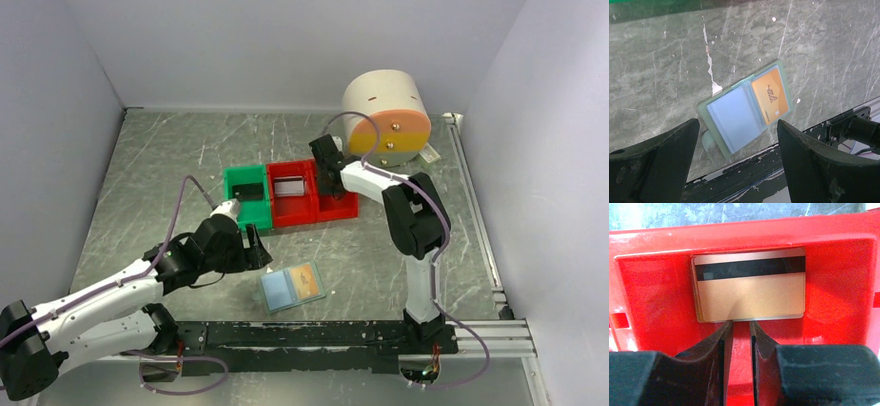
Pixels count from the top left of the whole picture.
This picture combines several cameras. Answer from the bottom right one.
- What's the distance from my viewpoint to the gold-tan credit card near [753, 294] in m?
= 0.138
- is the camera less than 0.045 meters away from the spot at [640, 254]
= No.
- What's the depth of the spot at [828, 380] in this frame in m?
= 0.030
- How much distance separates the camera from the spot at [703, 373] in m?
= 0.053
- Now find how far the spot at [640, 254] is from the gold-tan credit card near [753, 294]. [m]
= 0.082
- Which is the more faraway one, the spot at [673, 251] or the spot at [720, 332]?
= spot at [720, 332]
